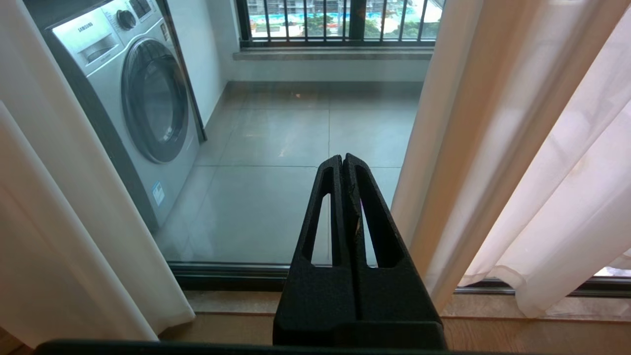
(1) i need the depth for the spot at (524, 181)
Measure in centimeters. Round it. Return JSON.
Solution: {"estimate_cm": 73}
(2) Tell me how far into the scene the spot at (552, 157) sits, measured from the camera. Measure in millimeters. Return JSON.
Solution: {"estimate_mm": 666}
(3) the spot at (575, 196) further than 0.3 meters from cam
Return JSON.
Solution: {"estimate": true}
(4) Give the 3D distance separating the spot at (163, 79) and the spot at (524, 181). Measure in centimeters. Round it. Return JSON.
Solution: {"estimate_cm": 126}
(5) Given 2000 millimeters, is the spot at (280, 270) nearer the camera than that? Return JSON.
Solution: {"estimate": true}
